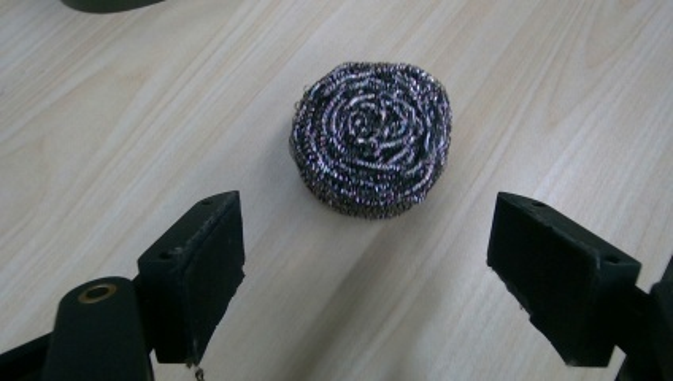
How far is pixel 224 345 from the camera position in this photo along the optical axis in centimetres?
13.4

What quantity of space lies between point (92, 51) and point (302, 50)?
0.336 ft

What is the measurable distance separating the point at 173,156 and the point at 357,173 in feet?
0.29

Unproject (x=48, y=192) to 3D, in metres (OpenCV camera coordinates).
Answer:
(-0.126, 0.001, 0.149)

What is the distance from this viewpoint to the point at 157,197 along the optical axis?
0.15 metres

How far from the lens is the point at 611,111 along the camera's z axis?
162mm

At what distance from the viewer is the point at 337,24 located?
17.3 cm

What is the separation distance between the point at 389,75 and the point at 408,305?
0.294 feet

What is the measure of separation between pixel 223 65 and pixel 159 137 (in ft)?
0.15

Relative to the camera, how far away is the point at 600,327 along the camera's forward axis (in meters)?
0.07

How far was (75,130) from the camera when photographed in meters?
0.16

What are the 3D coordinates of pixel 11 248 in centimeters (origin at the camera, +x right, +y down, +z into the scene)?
(-13.5, 2.4, 14.3)

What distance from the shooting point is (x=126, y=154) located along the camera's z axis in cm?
15.4

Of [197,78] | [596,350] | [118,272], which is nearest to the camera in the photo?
[596,350]

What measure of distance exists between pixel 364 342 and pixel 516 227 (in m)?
0.08

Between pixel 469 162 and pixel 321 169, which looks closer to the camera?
pixel 321 169

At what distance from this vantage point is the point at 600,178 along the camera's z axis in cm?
15.3

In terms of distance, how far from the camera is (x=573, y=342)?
69mm

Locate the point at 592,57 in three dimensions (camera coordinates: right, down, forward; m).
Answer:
(0.128, -0.067, 0.171)

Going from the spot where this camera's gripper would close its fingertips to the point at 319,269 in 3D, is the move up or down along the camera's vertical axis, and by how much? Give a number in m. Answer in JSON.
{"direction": "down", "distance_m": 0.025}

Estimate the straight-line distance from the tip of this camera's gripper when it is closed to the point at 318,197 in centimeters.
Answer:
2.8

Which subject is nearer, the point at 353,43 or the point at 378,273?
the point at 378,273

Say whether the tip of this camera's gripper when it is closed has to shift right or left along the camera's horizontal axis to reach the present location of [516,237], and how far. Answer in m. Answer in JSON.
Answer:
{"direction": "right", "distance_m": 0.036}

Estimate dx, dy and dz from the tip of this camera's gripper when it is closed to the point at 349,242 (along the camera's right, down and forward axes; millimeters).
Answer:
(-4, 14, 32)

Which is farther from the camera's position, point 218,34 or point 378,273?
point 218,34

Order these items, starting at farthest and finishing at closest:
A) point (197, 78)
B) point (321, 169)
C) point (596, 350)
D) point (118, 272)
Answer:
point (197, 78) → point (118, 272) → point (321, 169) → point (596, 350)

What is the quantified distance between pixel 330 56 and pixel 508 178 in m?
0.10
